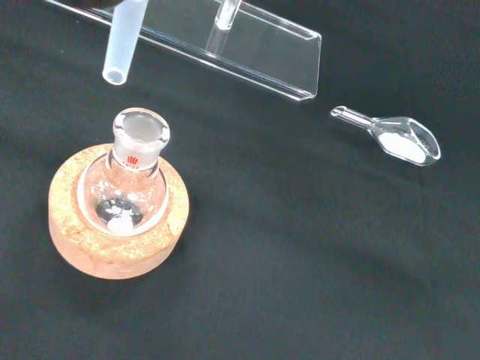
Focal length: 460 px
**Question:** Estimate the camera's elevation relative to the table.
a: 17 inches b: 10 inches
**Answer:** b

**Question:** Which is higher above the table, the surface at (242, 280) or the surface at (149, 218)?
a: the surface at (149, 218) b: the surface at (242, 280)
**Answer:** a

